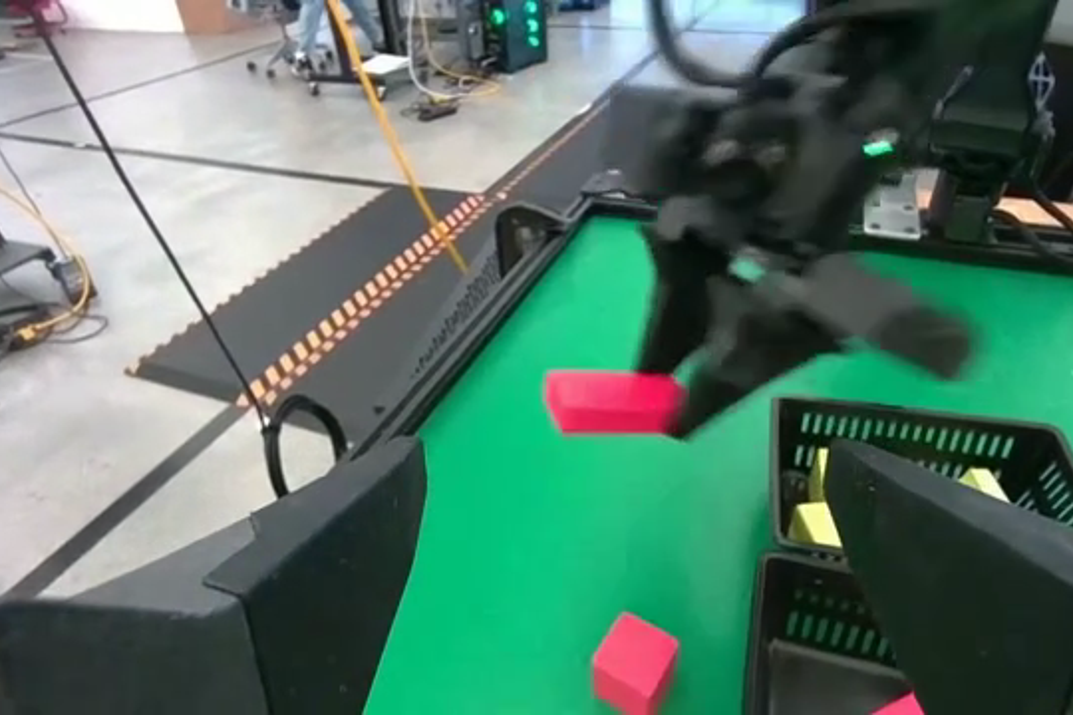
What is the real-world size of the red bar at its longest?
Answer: 0.060 m.
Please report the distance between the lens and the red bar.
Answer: 0.277 m.
